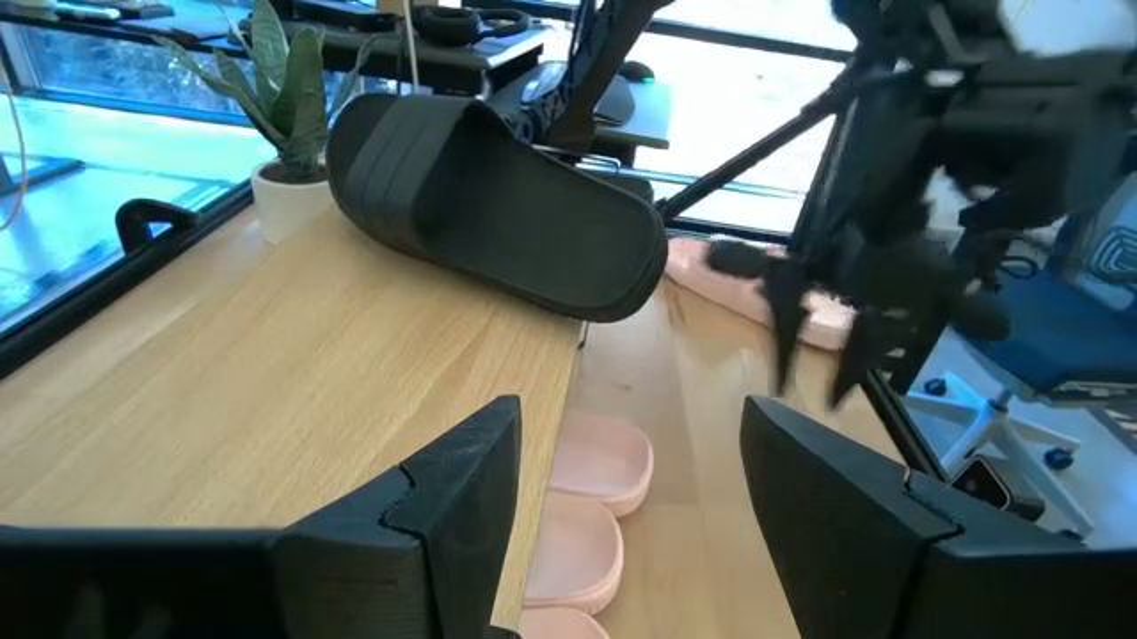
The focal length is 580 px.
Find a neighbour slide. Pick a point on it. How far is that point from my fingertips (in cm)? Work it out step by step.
Where the fingertips would meet: pixel (627, 427), depth ≈ 11.0 cm
Neighbour slide: pixel (578, 552), depth ≈ 35.4 cm
Ahead = object depth − fingertip depth = 35.4 − 11.0 = 24.4 cm
Right of the fingertips ≈ -0.7 cm
Down from the fingertips ≈ 12.0 cm
Straight-line distance = √(ahead² + right² + down²) = √(24.4² + (-0.7)² + 12.0²) = 27.2 cm
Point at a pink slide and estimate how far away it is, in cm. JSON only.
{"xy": [601, 458], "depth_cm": 43.2}
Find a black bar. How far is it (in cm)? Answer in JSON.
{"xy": [45, 327], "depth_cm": 45.9}
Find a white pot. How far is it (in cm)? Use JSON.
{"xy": [290, 203], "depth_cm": 62.3}
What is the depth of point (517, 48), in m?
1.144
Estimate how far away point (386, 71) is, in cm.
103.9
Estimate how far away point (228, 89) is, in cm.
59.5
